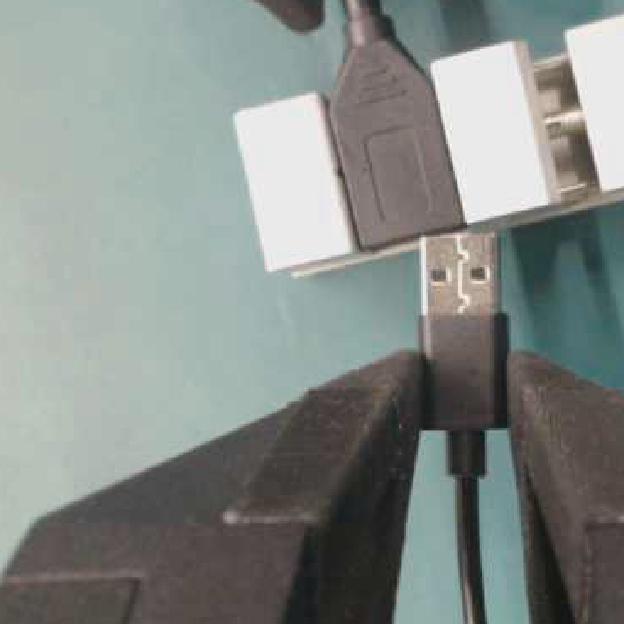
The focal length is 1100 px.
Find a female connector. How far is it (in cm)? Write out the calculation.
Position in the image: (393, 156)
Edge pixels: (328, 110), (432, 86)
Size in pixels = √((432 - 328)² + (110 - 86)²) = 107 px
Real size ≈ 1.5 cm
Depth = focal length · real size / size in pixels = 1100 · 1.5 / 107 = 15.4 cm
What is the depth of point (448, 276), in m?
0.16
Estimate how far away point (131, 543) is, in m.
0.08
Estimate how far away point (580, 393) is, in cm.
12.6
